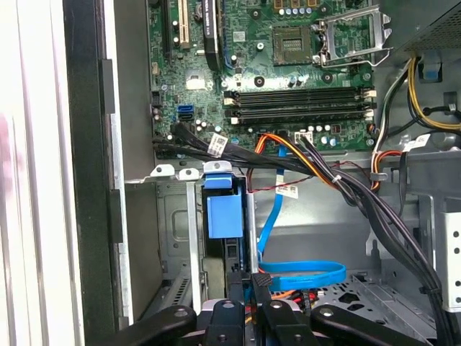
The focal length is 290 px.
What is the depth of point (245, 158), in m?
0.252
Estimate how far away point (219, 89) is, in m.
0.319
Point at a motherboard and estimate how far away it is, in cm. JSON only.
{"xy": [238, 71], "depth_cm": 31.8}
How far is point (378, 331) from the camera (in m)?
0.095
